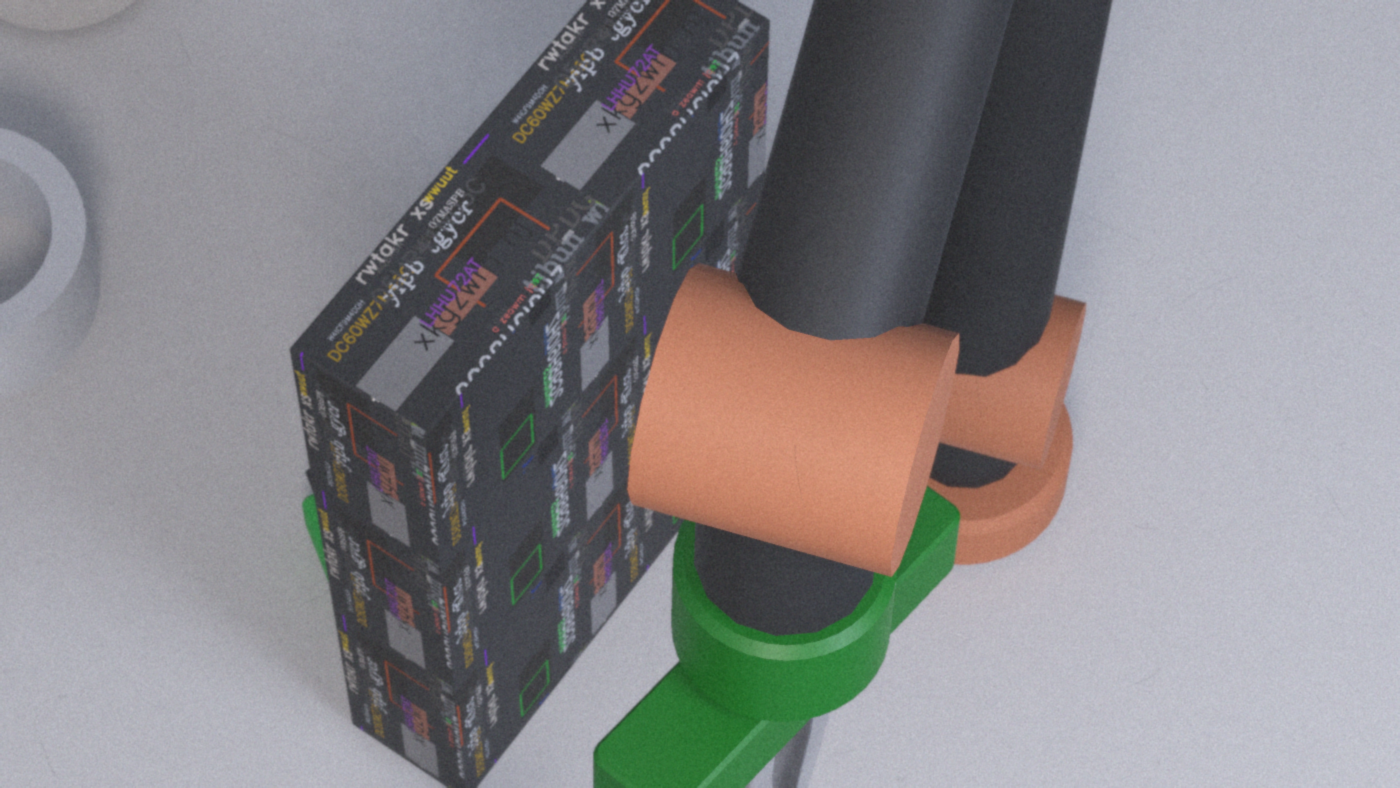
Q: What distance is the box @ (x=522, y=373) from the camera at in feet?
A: ~4.6 feet
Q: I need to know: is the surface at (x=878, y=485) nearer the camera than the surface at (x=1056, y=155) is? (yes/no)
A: Yes
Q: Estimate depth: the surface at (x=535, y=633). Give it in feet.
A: ~5.2 feet
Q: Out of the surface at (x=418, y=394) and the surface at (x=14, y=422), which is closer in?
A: The surface at (x=418, y=394)
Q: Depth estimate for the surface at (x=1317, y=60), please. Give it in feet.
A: ~5.8 feet
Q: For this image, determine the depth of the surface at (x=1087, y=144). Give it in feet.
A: ~5.8 feet
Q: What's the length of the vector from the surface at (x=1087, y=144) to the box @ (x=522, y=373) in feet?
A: ~1.4 feet
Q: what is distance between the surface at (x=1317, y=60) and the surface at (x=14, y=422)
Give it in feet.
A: ~1.8 feet
